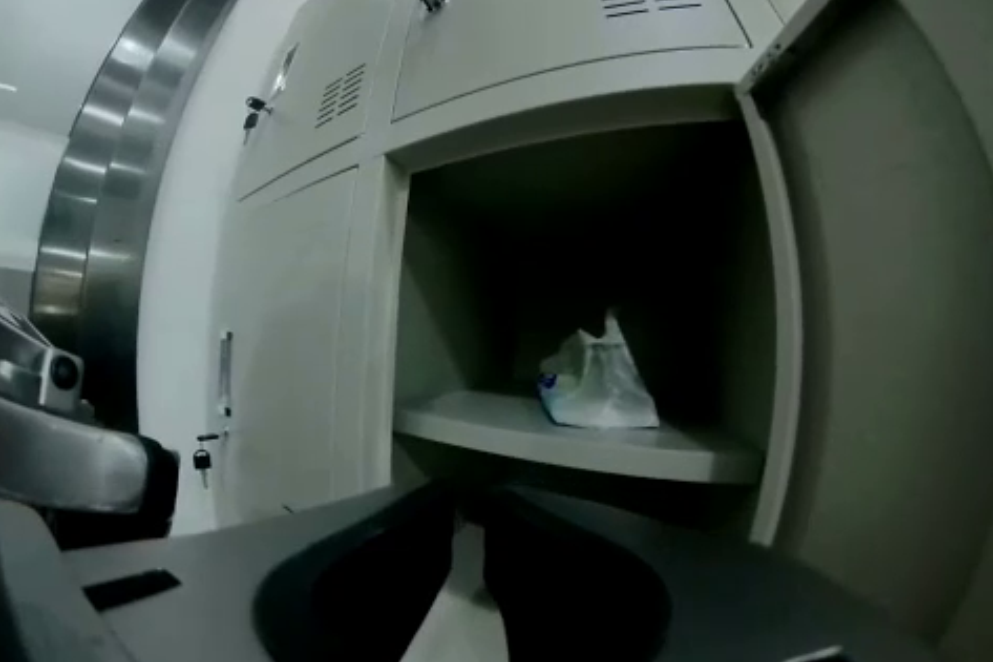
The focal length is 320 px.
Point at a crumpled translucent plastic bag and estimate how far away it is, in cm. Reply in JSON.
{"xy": [601, 383], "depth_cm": 24.7}
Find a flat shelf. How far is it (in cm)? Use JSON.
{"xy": [494, 423], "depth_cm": 24.8}
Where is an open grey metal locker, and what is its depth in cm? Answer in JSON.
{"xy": [557, 118], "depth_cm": 18.0}
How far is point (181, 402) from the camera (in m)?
0.356
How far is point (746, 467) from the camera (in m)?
0.152
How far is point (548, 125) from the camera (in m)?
0.186
